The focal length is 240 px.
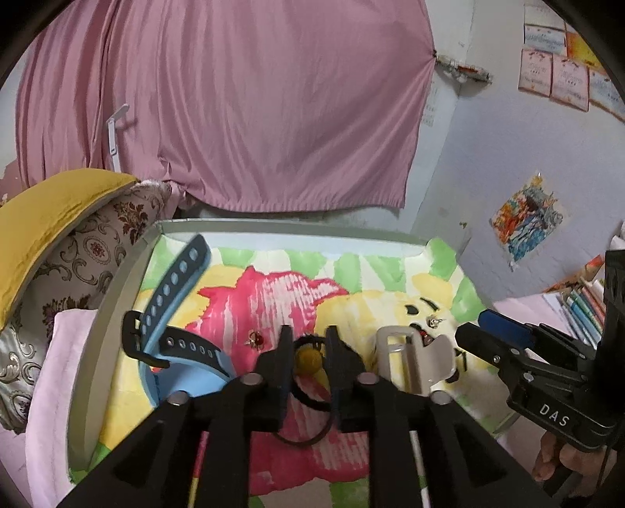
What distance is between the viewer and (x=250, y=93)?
81.3 cm

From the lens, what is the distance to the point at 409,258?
0.304 m

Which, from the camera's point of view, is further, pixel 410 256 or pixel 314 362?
pixel 410 256

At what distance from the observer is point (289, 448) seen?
109 mm

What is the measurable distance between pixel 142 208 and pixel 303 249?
633 mm

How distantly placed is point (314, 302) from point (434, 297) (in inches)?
5.75

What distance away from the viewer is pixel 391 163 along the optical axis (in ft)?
3.727

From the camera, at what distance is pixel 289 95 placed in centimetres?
84.5

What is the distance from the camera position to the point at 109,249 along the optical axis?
0.419 m

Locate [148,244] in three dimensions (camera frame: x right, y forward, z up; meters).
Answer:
(-0.157, 0.197, 0.027)

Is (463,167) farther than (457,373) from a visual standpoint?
Yes

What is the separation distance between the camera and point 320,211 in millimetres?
1291

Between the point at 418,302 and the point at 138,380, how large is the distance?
264 mm

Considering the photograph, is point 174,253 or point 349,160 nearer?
point 174,253

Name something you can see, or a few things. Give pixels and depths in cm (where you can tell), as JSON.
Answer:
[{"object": "tray", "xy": [116, 289], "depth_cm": 14.1}, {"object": "red earring", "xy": [256, 340], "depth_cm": 16.8}, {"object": "blue strap", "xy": [175, 289], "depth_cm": 7.2}, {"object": "hair tie", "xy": [308, 361]}]

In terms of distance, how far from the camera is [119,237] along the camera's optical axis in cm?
46.6

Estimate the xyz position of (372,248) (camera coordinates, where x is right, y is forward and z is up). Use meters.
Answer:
(0.080, 0.292, 0.029)

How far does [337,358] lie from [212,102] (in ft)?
3.763
